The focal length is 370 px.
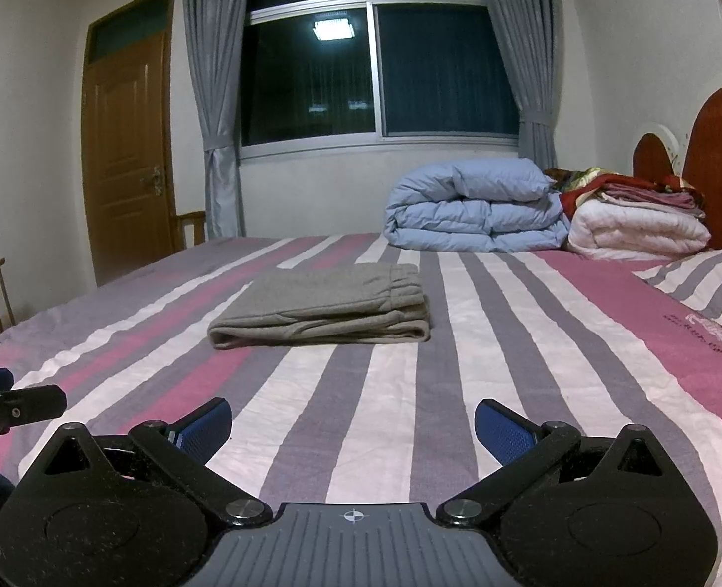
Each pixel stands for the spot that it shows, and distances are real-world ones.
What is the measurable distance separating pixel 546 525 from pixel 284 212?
2.000 m

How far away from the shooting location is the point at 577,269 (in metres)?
0.747

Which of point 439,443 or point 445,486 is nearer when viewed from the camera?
point 445,486

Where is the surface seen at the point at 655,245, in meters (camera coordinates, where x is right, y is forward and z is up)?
(0.859, 0.821, 0.154)

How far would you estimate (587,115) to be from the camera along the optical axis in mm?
1585

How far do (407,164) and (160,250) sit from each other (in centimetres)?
153.8

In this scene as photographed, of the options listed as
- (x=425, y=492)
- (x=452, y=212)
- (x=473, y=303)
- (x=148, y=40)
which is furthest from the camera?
(x=148, y=40)

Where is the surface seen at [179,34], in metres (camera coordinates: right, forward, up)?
(-1.103, 1.659, 1.620)

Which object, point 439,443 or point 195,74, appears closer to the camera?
point 439,443

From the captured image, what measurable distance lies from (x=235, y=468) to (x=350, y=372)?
174 mm

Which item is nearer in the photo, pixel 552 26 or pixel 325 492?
pixel 325 492

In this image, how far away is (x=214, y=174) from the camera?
179.9 centimetres

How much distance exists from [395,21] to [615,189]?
1.545 m

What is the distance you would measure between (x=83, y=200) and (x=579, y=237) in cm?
280.6

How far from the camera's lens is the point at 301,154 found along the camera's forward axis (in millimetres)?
1869

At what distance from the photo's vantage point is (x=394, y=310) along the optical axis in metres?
0.469

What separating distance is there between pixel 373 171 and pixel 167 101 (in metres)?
1.334

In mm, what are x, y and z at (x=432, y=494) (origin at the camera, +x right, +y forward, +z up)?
(47, 210, -129)

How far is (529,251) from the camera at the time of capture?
968 millimetres

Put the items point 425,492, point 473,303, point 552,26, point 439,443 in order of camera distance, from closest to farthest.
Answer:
point 425,492
point 439,443
point 473,303
point 552,26

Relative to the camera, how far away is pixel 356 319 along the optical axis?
0.458 meters

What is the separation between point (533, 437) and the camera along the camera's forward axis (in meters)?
0.085

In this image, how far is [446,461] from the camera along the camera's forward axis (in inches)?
9.49
